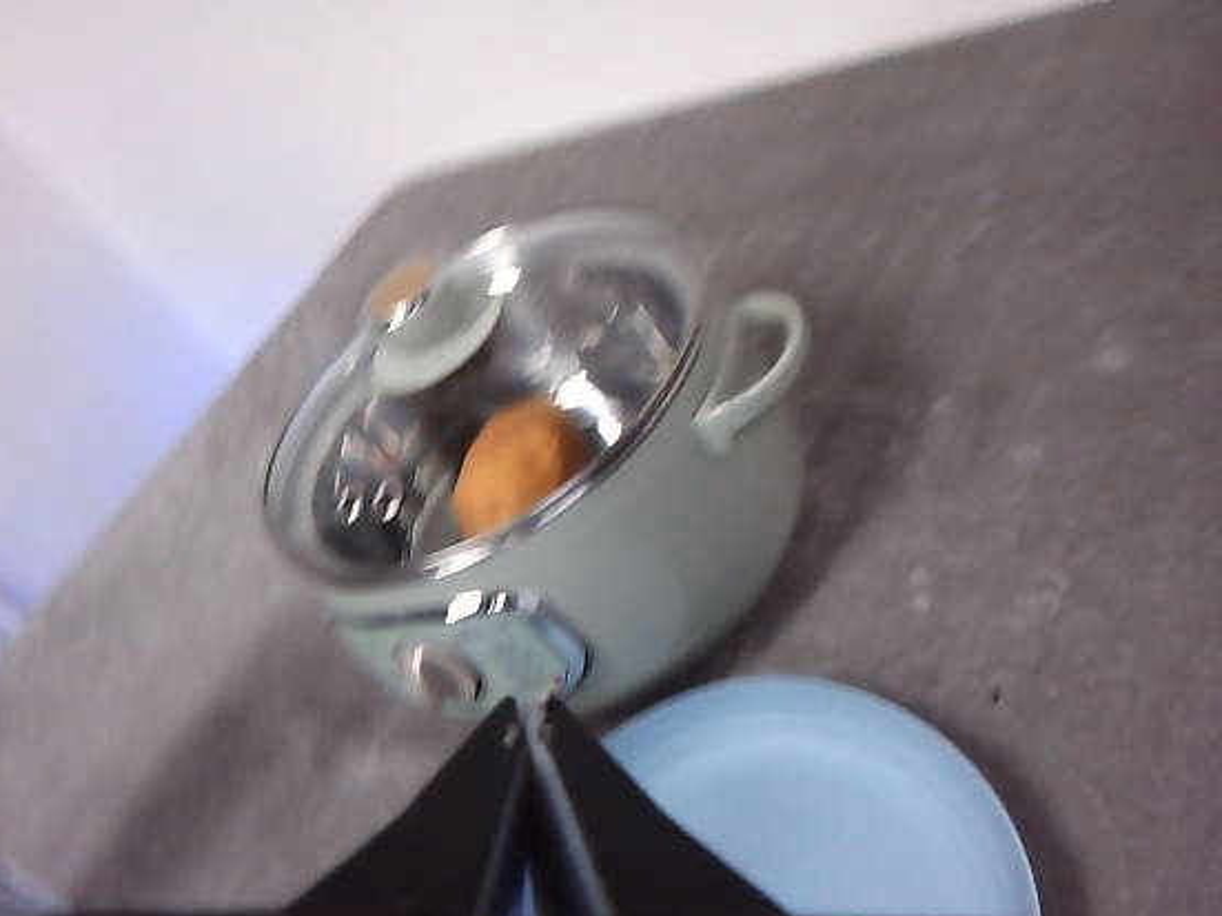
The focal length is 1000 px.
If the length of the lid is found by multiplying the length of the round knob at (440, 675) by some factor, would a factor bigger than 1 be wrong?
no

Turn the image a quarter turn counterclockwise. Which of the lid or the round knob would then be further right?
the round knob

If a lid made to fit the round knob were put over the lid, would it be too small?
yes

